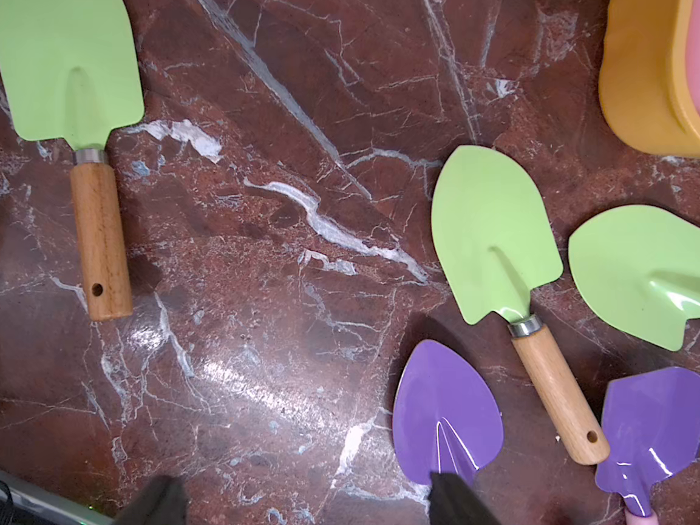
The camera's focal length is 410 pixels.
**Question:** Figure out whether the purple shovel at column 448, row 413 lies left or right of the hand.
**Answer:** Right.

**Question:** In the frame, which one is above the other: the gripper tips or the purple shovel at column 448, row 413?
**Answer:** The purple shovel at column 448, row 413.

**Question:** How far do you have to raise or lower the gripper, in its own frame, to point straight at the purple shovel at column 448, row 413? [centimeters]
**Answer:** Down 11 centimeters.

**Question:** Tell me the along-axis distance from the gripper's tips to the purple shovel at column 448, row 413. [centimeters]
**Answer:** Approx. 13 centimeters.

